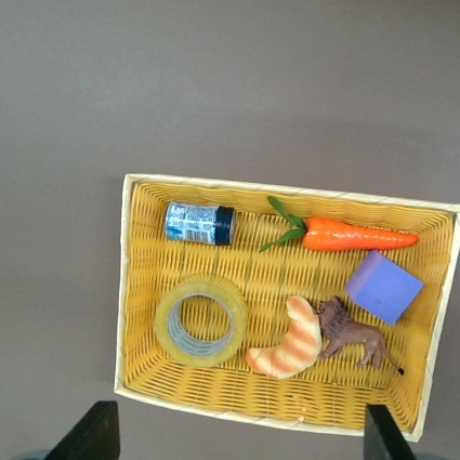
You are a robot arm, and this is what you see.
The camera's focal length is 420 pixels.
Were the tape swapped with the croissant, would the tape move toward the right side of the frame?
1: no 2: yes
2
From the camera's view, if the gripper moved a little leftward, would the space between it and the tape get smaller or larger?
1: smaller 2: larger
1
